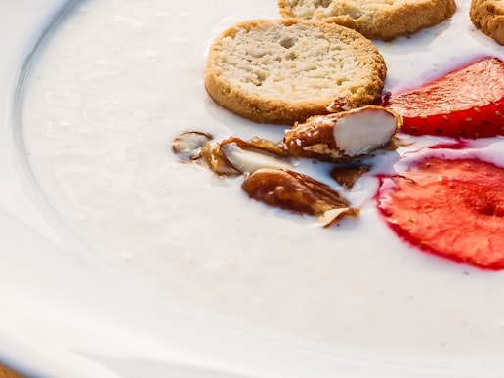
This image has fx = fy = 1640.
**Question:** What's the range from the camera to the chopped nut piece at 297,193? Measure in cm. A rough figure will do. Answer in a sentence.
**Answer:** The chopped nut piece at 297,193 lies at roughly 30 cm from the camera.

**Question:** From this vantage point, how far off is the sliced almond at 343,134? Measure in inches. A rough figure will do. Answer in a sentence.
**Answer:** The camera is separated from the sliced almond at 343,134 by 12 in.

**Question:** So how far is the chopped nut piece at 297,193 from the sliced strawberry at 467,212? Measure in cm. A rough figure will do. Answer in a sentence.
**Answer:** Measured in 3D, the distance from the chopped nut piece at 297,193 to the sliced strawberry at 467,212 is 3 cm.

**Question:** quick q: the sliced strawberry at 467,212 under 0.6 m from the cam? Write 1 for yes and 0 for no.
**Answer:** 1

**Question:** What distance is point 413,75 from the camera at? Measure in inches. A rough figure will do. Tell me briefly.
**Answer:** The z-distance from the camera to point 413,75 is 13 in.

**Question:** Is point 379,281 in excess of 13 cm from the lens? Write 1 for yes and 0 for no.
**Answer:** 1

